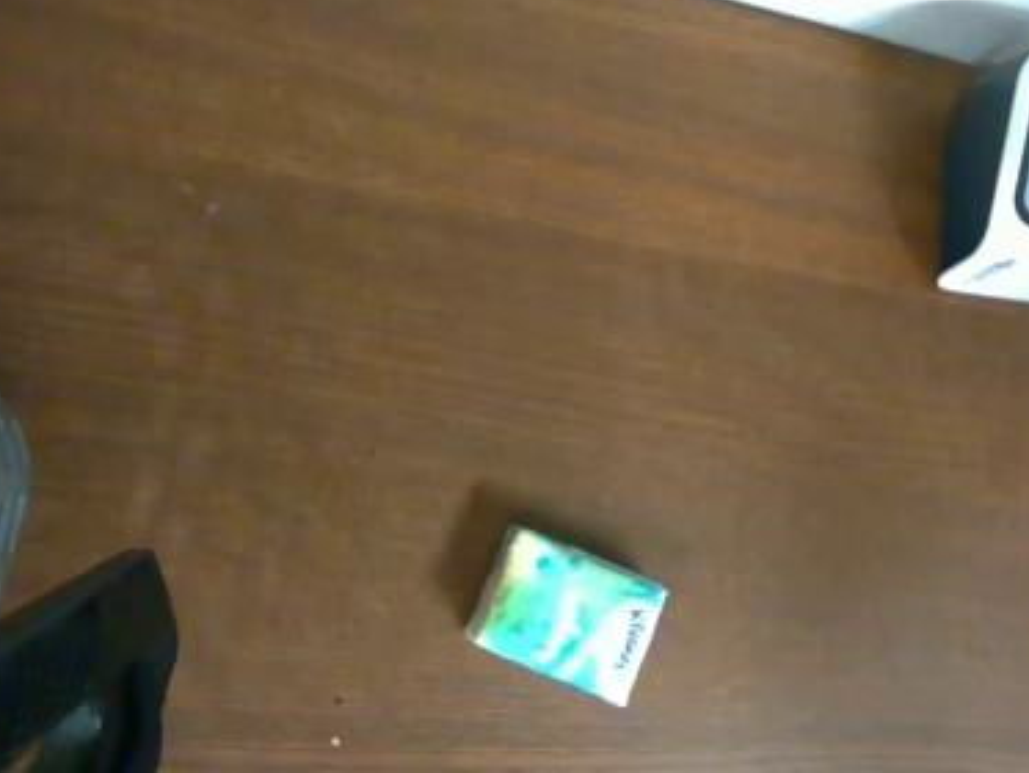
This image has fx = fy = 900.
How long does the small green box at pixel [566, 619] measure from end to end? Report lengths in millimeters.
I'd say 77 mm.
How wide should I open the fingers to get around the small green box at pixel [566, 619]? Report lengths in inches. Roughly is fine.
I'd estimate 2 in.
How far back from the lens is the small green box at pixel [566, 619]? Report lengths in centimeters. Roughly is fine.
Maybe 39 cm.
